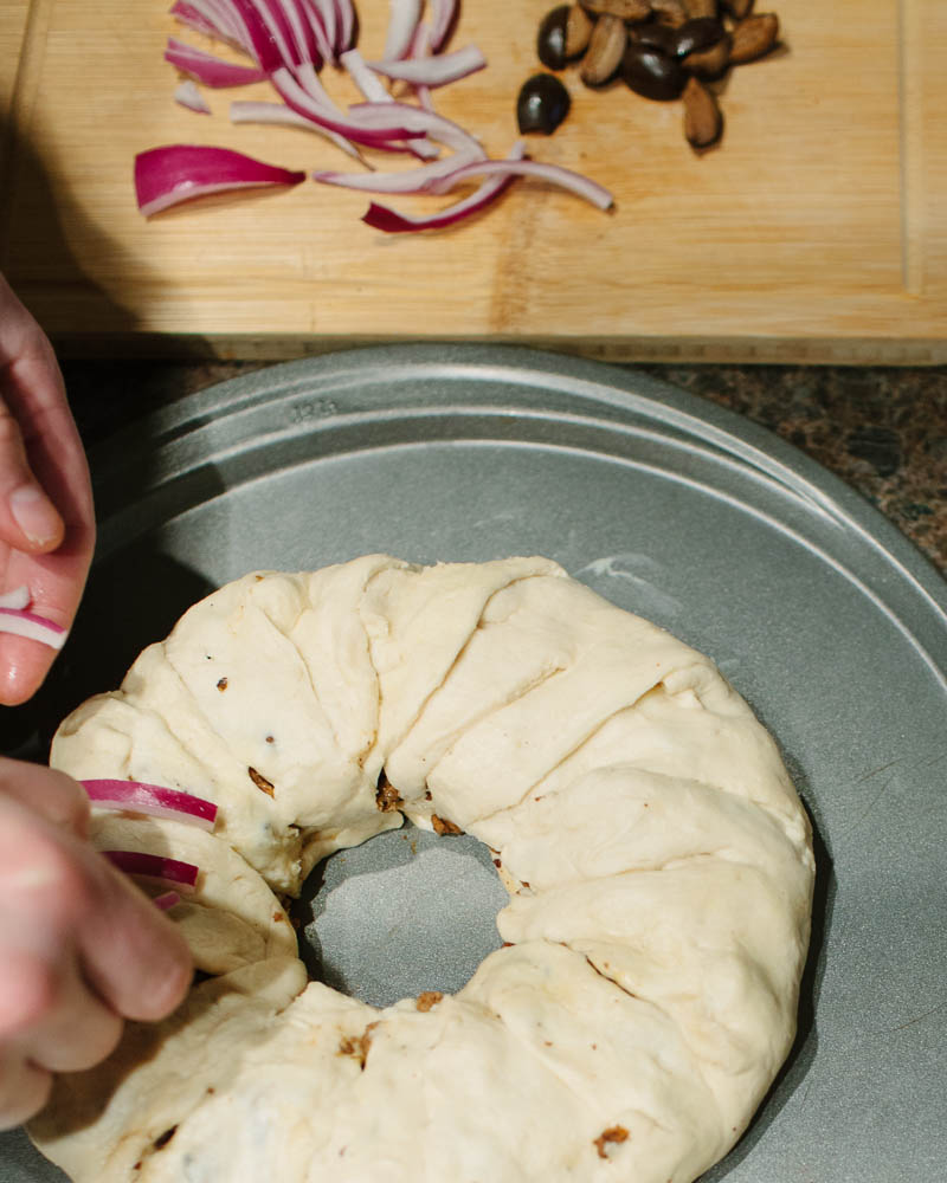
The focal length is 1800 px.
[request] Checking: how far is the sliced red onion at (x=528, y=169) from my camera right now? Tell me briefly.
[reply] The sliced red onion at (x=528, y=169) sits about 606mm away.
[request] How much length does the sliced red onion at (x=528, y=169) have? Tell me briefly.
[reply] Probably 60mm.
